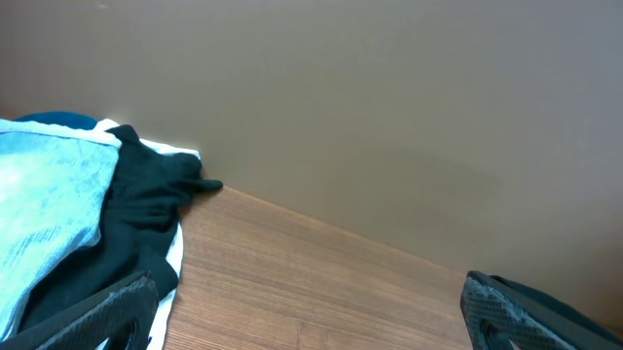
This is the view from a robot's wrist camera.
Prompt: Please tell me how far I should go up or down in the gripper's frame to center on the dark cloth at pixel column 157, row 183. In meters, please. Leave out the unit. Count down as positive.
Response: 0.143

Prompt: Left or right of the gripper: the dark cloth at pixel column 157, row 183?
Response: left

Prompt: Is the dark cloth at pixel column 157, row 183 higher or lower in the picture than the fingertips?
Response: higher

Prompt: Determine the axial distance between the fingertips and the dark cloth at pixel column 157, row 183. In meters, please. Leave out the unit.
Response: 0.343

